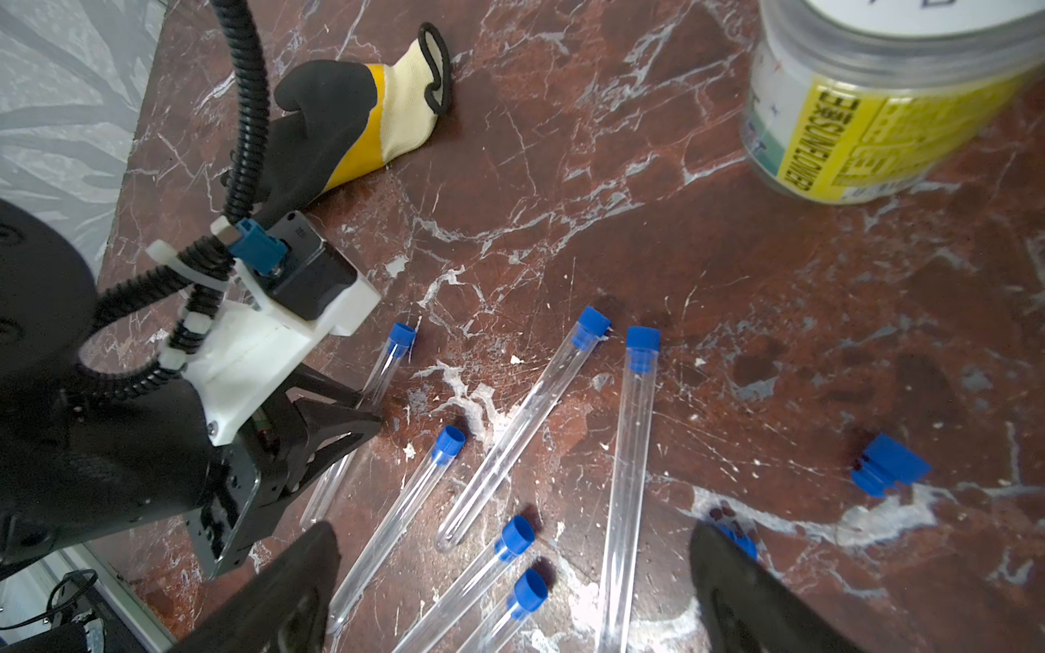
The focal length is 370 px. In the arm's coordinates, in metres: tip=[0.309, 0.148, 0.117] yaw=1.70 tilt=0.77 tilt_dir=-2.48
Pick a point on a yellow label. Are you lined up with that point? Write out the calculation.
Yellow label: pixel (883, 112)
Going straight down, the gripper lands at: (604, 468)
Error right in the picture ≈ 0.104 m
Error up in the picture ≈ 0.115 m
Picture right, in the arm's axes = (cos(yaw), sin(yaw)) = (cos(1.70), sin(1.70)) = (-0.129, 0.992)
Picture up, in the arm's axes = (-sin(yaw), cos(yaw)) = (-0.992, -0.129)
Move = error right × picture right + error up × picture up = 0.104 × (-0.129, 0.992) + 0.115 × (-0.992, -0.129) = (-0.127, 0.088) m
Target = tip + move = (0.309, 0.148) + (-0.127, 0.088) = (0.182, 0.236) m
Length of the move = √((-0.127)² + 0.088²) = 0.155 m
Lined up (within 0.02 m)? 0.155 ≥ 0.02, so no
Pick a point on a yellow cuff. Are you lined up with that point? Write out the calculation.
Yellow cuff: pixel (360, 154)
Going straight down, the gripper lands at: (604, 468)
Error right in the picture ≈ -0.173 m
Error up in the picture ≈ 0.206 m
Picture right, in the arm's axes = (cos(yaw), sin(yaw)) = (cos(1.70), sin(1.70)) = (-0.129, 0.992)
Picture up, in the arm's axes = (-sin(yaw), cos(yaw)) = (-0.992, -0.129)
Move = error right × picture right + error up × picture up = -0.173 × (-0.129, 0.992) + 0.206 × (-0.992, -0.129) = (-0.182, -0.198) m
Target = tip + move = (0.309, 0.148) + (-0.182, -0.198) = (0.127, -0.050) m
Length of the move = √((-0.182)² + (-0.198)²) = 0.269 m
Lined up (within 0.02 m)? 0.269 ≥ 0.02, so no
